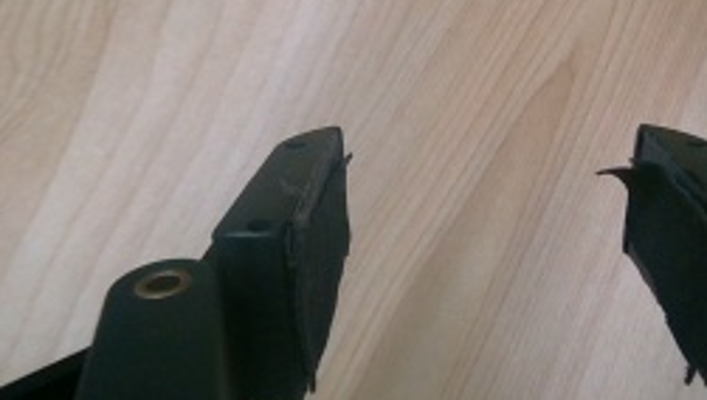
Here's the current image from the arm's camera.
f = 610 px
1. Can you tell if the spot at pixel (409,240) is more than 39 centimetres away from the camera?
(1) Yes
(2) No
(2)
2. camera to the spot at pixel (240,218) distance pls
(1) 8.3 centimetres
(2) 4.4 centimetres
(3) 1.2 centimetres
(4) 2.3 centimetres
(1)
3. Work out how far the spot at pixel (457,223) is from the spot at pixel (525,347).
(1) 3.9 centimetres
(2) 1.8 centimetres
(1)
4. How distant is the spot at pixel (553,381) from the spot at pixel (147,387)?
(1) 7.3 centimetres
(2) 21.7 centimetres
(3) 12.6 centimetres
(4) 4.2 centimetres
(3)
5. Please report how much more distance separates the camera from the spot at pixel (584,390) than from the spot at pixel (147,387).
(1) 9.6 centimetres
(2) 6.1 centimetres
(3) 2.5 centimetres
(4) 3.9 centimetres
(1)
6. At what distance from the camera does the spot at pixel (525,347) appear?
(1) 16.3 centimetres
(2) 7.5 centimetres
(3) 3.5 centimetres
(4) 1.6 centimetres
(1)
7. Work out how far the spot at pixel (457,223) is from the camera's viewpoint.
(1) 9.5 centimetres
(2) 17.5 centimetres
(2)
